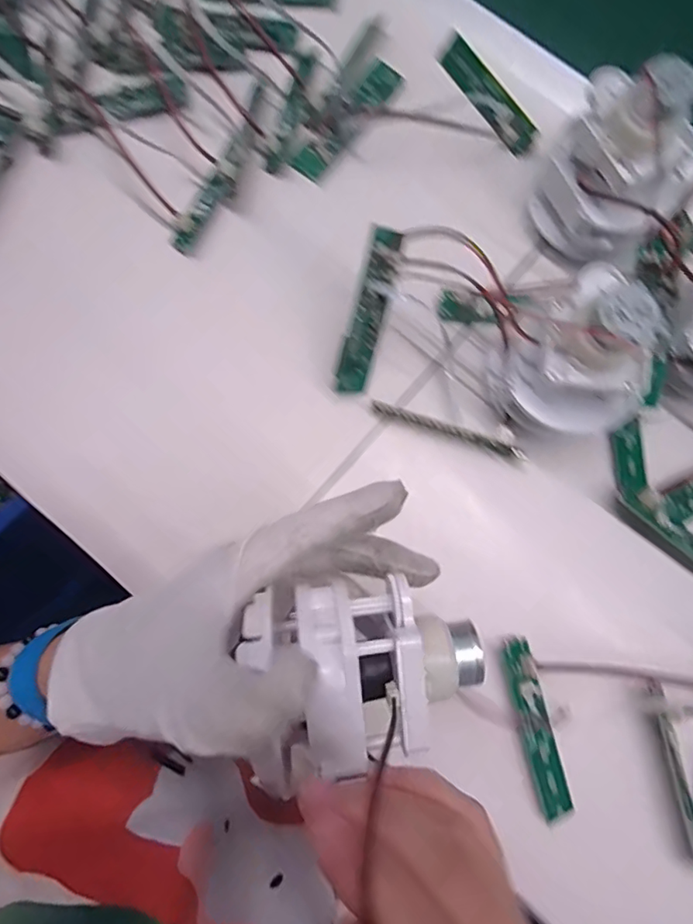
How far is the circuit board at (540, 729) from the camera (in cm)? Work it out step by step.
Edge pixels: (510, 637), (559, 820)
Physical size ≈ 9.2 cm
Size in the image = sqrt((559 - 510)^2 + (820 - 637)^2) = 189 px
Focal length ≈ 520 px
Depth = focal length * physical size / size in the image = 520 * 9.2 / 189 = 25.3 cm
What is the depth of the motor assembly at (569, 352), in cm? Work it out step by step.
Edge pixels: (488, 356), (653, 356)
Physical size ≈ 7.8 cm
Size in the image = 653 - 488 = 165 px
Depth = focal length * physical size / size in the image = 520 * 7.8 / 165 = 24.6 cm
